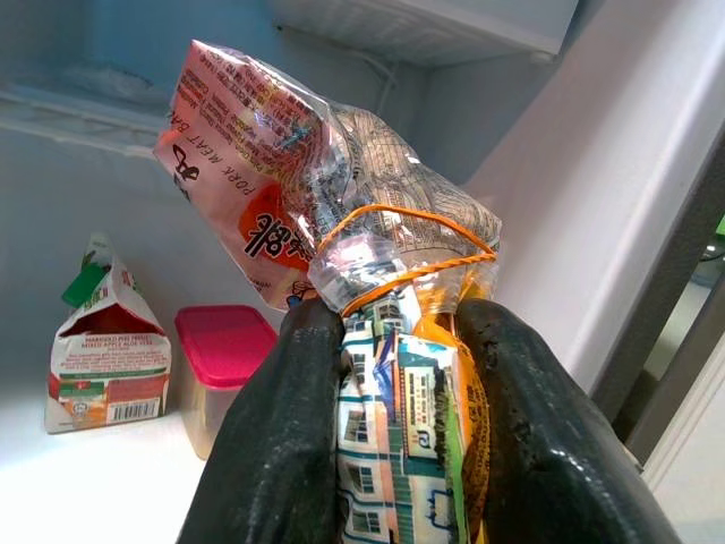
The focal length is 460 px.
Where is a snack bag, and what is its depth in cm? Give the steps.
Pixel: (111, 348)
Opposite edges: (103, 425), (121, 263)
Apparent size = sqrt((121 - 103)**2 + (425 - 263)**2) = 163 px
Actual size ~ 10.2 cm
Depth = focal length * actual size / apparent size = 460 * 10.2 / 163 = 28.8 cm
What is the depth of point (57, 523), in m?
0.24
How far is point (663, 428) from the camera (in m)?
0.17
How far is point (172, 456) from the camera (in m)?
0.29
